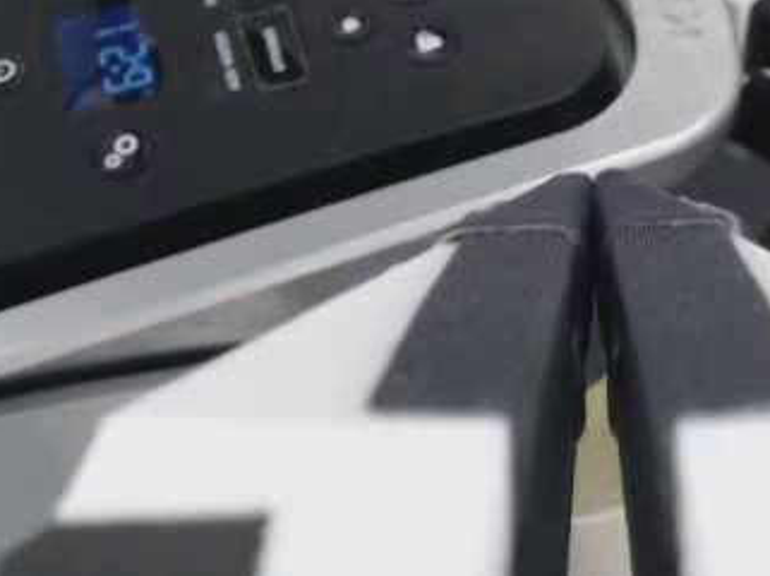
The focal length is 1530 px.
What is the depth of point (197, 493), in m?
0.063
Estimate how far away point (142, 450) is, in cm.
6.5
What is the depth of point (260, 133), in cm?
28.0
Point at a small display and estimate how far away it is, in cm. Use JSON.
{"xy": [111, 66], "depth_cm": 28.8}
